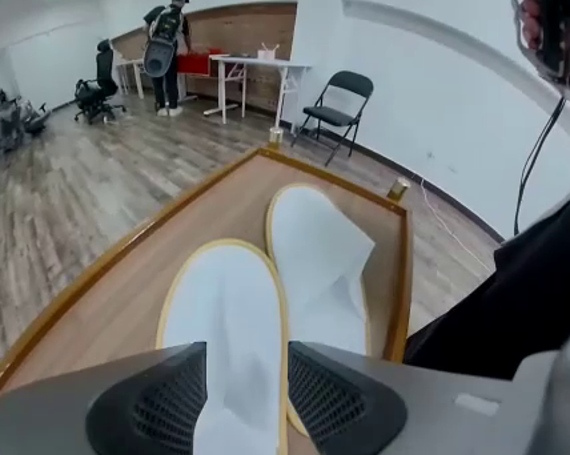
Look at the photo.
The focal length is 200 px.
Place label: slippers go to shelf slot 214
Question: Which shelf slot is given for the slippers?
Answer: Slot 214

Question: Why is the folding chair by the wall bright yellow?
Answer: It isn't yellow; it's black.

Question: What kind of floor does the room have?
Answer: Grey wood-look planks

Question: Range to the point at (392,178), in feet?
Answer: 6.6

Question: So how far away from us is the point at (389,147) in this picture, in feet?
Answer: 6.6

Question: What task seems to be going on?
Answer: The gripper seems to be handling a pair of white slippers or insoles on a wooden surface.

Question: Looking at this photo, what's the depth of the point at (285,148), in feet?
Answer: 6.4

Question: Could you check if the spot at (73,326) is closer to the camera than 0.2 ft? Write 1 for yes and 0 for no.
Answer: 0

